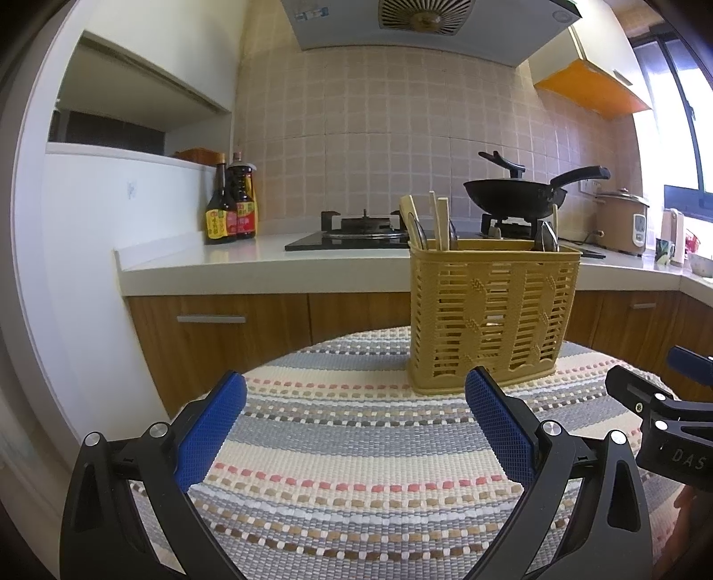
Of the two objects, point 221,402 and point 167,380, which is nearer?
point 221,402

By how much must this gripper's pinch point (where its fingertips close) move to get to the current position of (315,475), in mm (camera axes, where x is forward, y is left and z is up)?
(43, 30, -101)

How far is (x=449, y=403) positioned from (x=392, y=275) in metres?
0.195

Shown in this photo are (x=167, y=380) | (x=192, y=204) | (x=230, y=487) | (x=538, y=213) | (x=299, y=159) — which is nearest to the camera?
(x=230, y=487)

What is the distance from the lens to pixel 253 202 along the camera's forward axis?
81.0 cm

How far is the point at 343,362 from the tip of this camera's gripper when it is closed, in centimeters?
20.2

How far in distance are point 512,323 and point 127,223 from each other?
2.216 feet

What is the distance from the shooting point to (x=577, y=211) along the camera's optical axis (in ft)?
2.861

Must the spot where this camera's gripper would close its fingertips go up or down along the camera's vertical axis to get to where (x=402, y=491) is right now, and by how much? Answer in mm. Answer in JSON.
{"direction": "down", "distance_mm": 104}

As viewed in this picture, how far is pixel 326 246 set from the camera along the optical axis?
46.9 cm

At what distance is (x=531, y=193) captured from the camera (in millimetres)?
520

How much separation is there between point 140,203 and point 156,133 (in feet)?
2.068

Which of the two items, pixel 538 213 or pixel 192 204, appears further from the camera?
pixel 192 204

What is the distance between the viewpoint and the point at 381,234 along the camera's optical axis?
59.7cm

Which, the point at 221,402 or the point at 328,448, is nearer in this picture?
the point at 221,402

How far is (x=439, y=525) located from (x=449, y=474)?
47mm

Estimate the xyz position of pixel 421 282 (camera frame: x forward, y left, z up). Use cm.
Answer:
(23.1, -5.6, 1.1)

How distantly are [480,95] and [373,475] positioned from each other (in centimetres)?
117.7

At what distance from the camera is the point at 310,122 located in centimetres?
82.7

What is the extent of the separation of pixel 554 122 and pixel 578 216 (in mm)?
433

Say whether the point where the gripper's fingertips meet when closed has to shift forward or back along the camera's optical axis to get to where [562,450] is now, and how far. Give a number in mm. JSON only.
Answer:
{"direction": "back", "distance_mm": 83}

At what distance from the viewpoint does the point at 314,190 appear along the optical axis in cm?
90.3

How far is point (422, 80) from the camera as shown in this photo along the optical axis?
765 millimetres

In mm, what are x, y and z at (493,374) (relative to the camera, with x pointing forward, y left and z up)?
(249, -141, -82)

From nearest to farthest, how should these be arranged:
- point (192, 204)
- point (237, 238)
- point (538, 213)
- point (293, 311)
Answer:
point (293, 311)
point (538, 213)
point (192, 204)
point (237, 238)

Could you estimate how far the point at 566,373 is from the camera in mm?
249

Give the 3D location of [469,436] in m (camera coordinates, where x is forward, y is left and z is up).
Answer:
(0.198, -0.097, -0.120)
